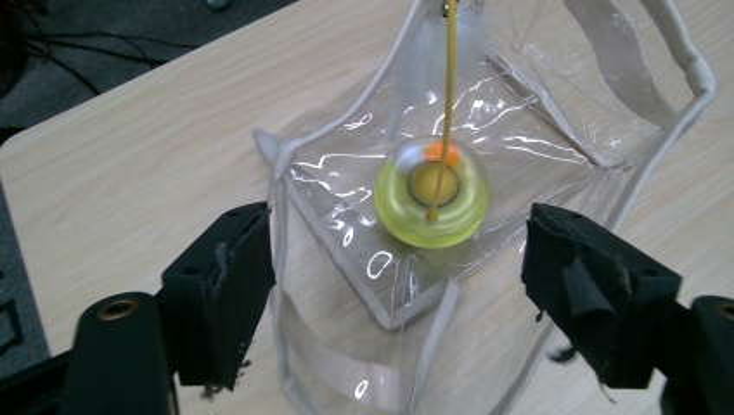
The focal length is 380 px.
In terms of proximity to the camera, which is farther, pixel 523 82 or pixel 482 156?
pixel 523 82

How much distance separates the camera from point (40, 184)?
354 millimetres

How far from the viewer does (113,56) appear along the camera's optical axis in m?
1.235

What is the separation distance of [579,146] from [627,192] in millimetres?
214

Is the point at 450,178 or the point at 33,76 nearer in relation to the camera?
the point at 450,178

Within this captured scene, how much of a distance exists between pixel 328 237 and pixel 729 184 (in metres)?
0.359

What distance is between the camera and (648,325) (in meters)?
0.067

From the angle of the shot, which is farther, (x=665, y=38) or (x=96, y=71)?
(x=96, y=71)

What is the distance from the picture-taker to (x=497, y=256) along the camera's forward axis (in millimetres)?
315

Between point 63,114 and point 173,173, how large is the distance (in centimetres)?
14.6

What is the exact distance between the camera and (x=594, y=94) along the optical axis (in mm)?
368

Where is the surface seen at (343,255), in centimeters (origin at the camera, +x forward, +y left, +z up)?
(31.7, 2.0, -4.0)

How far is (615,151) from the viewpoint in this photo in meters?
0.346

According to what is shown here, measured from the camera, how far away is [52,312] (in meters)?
0.311

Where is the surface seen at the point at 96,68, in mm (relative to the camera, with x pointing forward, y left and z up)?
(1221, 889, 458)

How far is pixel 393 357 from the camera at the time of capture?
0.291m

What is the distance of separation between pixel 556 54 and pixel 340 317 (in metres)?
0.339
